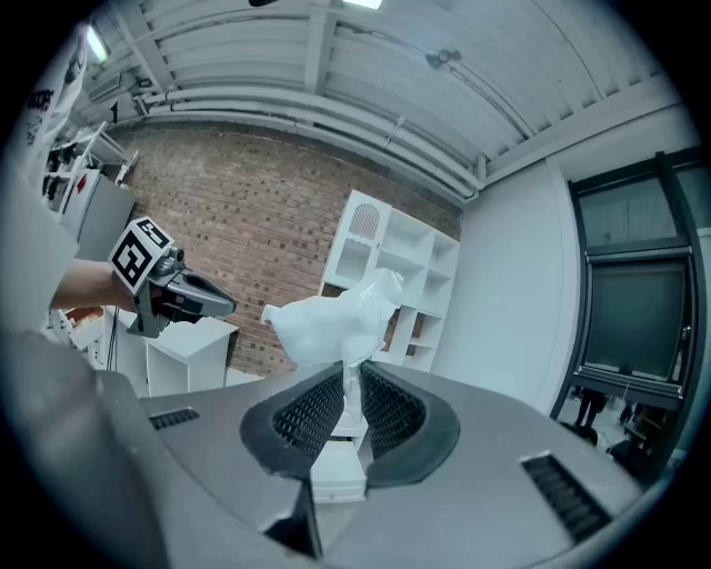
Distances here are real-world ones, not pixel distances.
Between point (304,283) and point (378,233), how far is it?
67.3 cm.
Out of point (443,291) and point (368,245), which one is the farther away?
Point (443,291).
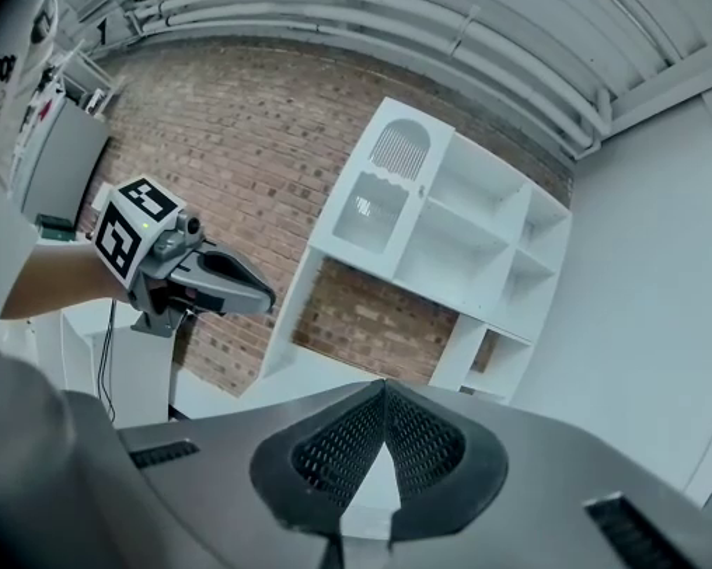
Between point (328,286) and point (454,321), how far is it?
65.8 cm.
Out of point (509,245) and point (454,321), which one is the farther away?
Point (454,321).
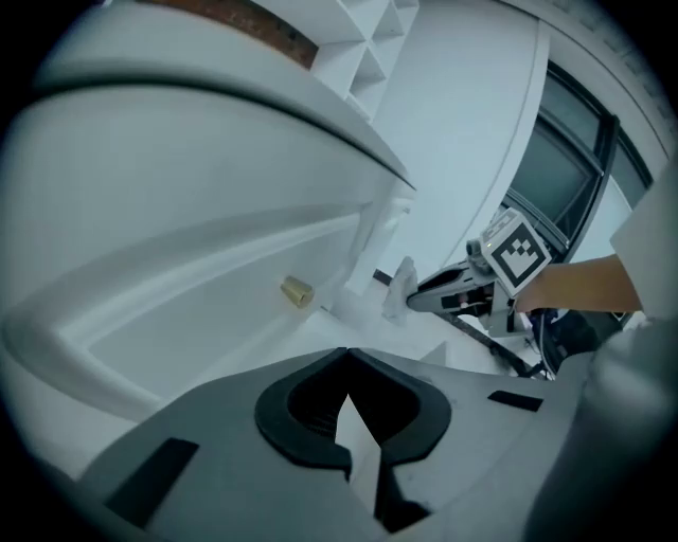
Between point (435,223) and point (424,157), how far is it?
43.1 cm.
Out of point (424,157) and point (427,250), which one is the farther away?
Point (427,250).
